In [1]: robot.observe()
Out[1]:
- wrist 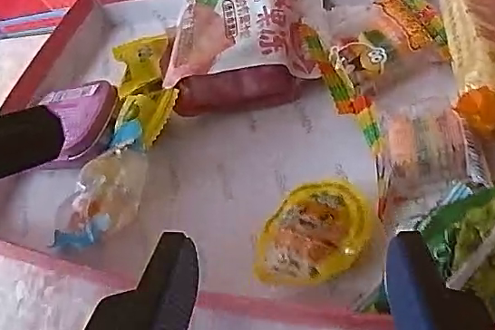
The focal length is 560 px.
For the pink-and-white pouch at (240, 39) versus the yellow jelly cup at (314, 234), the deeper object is the pink-and-white pouch.
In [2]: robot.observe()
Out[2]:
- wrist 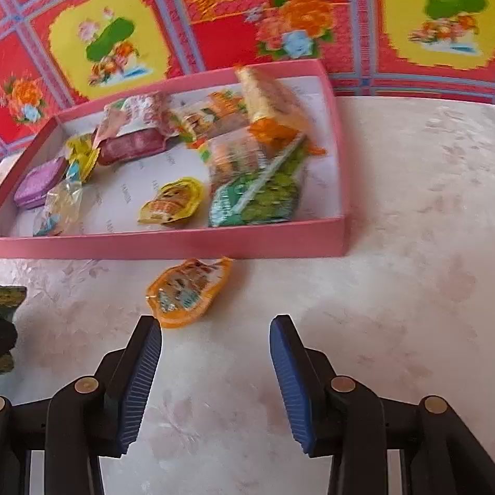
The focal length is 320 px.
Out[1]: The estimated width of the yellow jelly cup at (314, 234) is 4 cm.
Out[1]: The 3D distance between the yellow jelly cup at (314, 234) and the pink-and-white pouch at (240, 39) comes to 10 cm.
